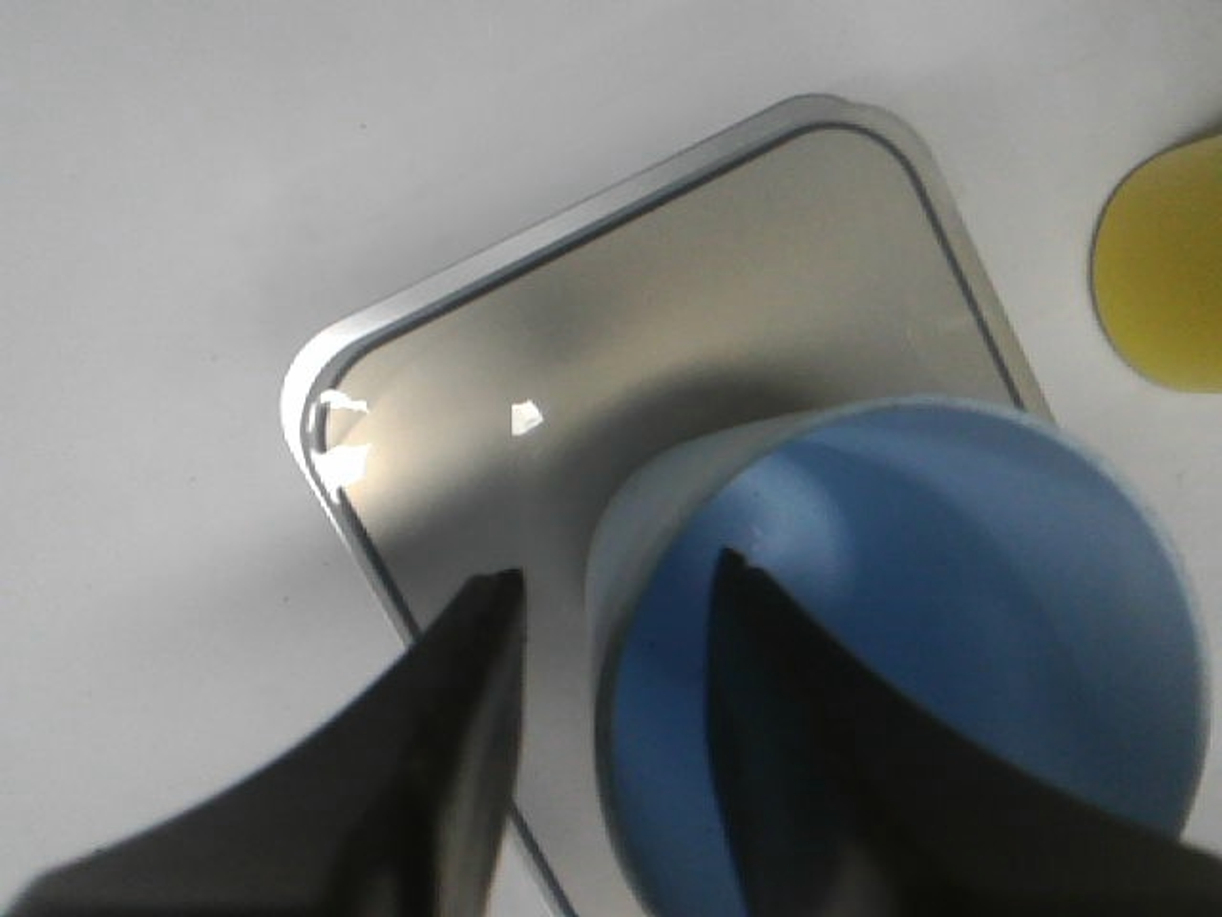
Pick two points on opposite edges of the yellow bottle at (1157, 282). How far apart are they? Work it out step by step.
Physical size ≈ 5.5 cm
Edge pixels: (1157, 155), (1157, 381)
Apparent size = 381 − 155 = 226 px
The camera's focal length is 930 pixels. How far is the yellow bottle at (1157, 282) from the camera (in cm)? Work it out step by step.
Distance = focal length × physical size ÷ apparent size = 930 × 5.5 ÷ 226 = 22.6 cm
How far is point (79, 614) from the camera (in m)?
0.201
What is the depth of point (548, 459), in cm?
18.0
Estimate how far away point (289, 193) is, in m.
0.204
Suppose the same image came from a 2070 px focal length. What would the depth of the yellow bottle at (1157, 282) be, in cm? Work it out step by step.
Distance = focal length × physical size ÷ apparent size = 2070 × 5.5 ÷ 226 = 50.4 cm
